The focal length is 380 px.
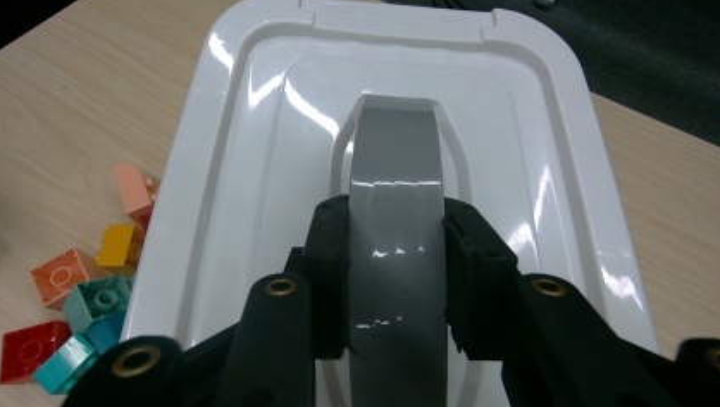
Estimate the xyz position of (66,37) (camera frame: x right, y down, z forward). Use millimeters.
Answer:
(-311, -176, 392)

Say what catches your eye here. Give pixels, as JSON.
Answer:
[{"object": "white lid", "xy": [255, 168]}]

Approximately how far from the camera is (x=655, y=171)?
1.184 ft

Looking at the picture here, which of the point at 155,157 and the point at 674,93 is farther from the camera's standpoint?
the point at 674,93

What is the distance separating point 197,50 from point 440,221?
39.5 cm

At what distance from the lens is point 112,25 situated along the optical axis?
0.403 meters

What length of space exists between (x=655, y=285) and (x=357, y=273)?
33.2 cm

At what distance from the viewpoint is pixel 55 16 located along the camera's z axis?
0.403m

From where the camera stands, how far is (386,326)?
0.287 ft

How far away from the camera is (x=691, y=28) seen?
1.477 metres

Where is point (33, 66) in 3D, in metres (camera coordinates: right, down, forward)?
(-0.327, -0.137, 0.372)

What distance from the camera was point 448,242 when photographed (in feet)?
0.288

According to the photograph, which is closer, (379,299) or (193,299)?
(379,299)

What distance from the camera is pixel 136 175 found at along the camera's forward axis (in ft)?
0.955

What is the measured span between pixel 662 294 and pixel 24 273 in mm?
503

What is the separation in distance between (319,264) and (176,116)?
0.341 metres

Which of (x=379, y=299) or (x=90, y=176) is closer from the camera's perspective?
(x=379, y=299)

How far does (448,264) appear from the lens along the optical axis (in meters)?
0.088
